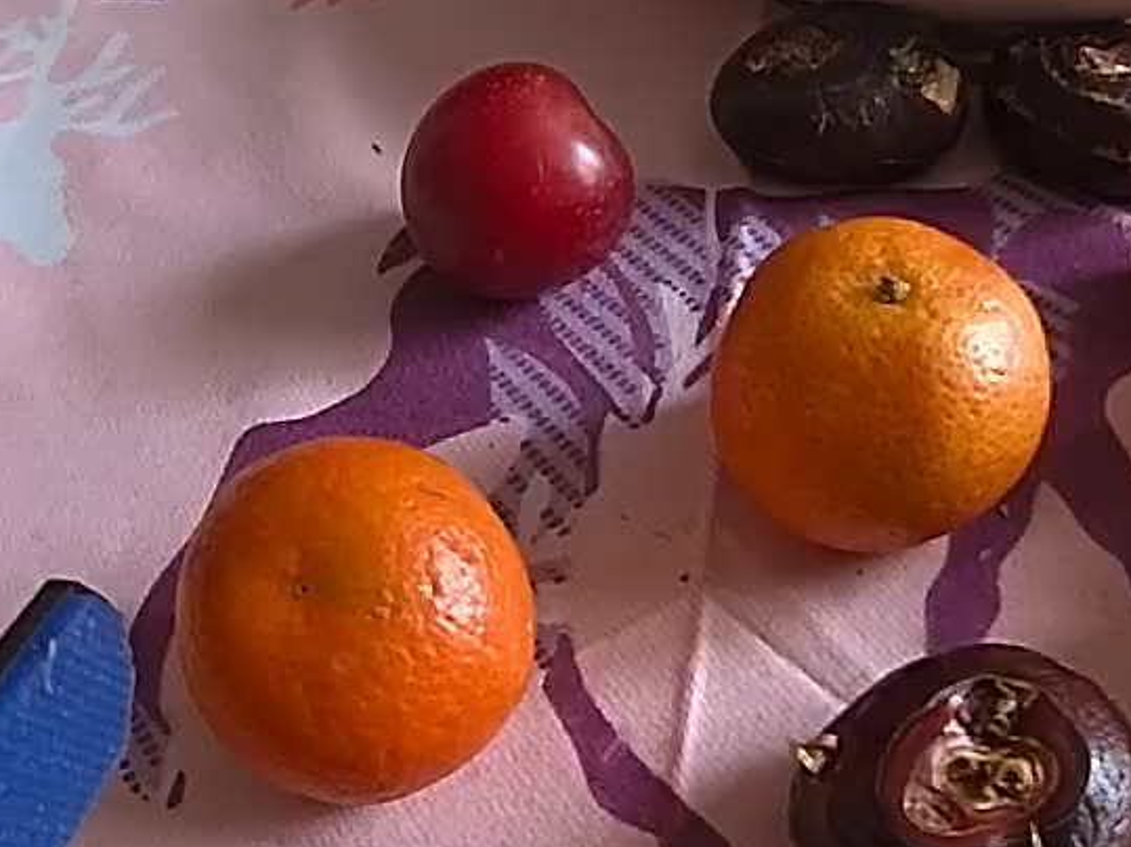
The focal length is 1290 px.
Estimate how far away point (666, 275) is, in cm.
22.8
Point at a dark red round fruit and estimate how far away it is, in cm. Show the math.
Position in the image: (515, 177)
Endpoints: (409, 232), (612, 131)
Apparent span = sqrt((612 - 409)^2 + (232 - 131)^2) = 227 px
True span ≈ 3.7 cm
Distance = focal length * true span / apparent span = 1290 * 3.7 / 227 = 21.0 cm
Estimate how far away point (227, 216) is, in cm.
24.8
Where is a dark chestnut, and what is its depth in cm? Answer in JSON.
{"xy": [968, 812], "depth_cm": 12.7}
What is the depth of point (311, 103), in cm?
27.4
